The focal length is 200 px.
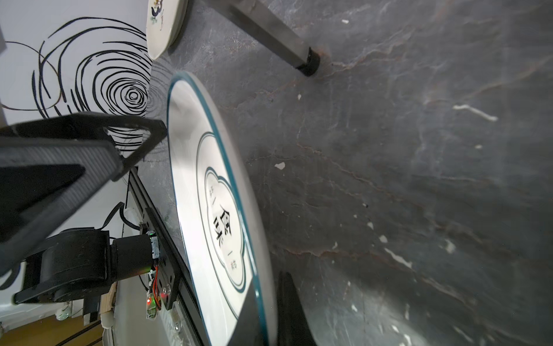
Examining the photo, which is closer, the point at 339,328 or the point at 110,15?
the point at 339,328

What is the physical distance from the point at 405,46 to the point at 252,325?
0.466ft

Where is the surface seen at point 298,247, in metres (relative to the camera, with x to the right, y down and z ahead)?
(0.016, 0.053, 0.151)

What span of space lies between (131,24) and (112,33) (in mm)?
48

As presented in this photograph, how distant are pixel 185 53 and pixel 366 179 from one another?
33.9 centimetres

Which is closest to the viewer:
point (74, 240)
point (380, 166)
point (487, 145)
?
point (487, 145)

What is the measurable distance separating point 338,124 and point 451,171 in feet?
0.208

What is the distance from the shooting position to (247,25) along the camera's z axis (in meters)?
0.106

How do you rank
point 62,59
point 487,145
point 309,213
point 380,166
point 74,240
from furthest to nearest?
point 62,59
point 74,240
point 309,213
point 380,166
point 487,145

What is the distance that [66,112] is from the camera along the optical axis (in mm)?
435

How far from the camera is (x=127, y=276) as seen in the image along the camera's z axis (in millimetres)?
306

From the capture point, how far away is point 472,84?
9.1 cm

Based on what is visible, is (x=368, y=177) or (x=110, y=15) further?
(x=110, y=15)

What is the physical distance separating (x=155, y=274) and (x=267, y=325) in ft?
1.176

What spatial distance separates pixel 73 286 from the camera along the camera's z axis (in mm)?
246

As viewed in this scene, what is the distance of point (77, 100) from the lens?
17.34 inches

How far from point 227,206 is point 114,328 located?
806 mm

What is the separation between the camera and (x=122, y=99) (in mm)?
492

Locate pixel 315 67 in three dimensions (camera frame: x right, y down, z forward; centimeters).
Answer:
(2.8, -7.2, 14.4)

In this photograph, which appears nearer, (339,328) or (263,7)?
(263,7)

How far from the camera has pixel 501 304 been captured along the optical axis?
0.272ft

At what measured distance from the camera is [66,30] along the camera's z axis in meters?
0.397

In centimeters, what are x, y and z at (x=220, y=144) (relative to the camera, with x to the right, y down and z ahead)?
(-1.9, -0.9, 6.7)
